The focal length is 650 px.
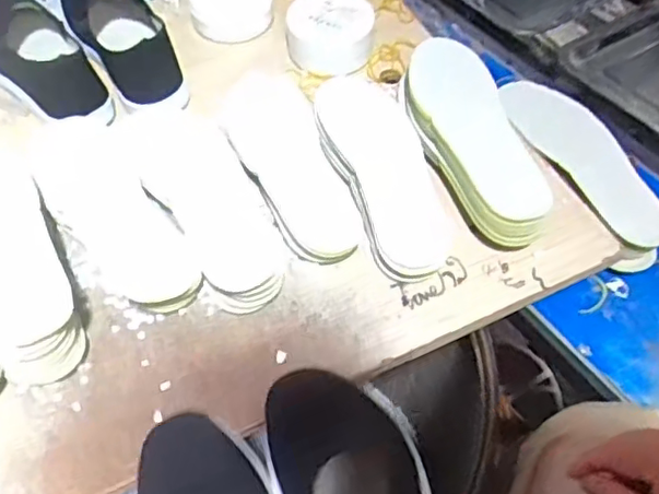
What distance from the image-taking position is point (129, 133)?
698 mm

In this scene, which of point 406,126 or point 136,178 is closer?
point 136,178

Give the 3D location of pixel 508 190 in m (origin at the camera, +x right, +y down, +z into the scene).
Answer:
(0.181, -0.057, 0.661)

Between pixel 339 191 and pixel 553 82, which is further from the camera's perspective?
pixel 553 82

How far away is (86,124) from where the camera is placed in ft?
2.29

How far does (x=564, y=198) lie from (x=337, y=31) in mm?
327

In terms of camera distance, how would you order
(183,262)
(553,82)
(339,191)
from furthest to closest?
(553,82), (339,191), (183,262)

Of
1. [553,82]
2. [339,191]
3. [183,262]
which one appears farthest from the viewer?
[553,82]

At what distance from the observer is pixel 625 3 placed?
3.155ft

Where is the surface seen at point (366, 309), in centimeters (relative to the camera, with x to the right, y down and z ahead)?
(3.5, 5.9, 61.0)

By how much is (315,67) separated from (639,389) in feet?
1.66

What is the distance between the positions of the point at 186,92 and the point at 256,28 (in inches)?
6.11

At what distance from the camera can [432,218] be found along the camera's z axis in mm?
653

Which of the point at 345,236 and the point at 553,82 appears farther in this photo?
the point at 553,82

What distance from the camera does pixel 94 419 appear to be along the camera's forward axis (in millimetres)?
547

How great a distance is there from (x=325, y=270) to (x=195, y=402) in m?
0.17

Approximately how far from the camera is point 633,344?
2.113 feet

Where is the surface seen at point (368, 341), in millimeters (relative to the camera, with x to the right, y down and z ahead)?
(35, 85, 590)

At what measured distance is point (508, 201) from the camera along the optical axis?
0.66m

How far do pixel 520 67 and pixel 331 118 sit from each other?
0.37m

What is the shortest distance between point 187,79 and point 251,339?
35.7cm

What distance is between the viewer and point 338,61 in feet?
2.60

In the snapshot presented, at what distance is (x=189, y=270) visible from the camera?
1.917 feet
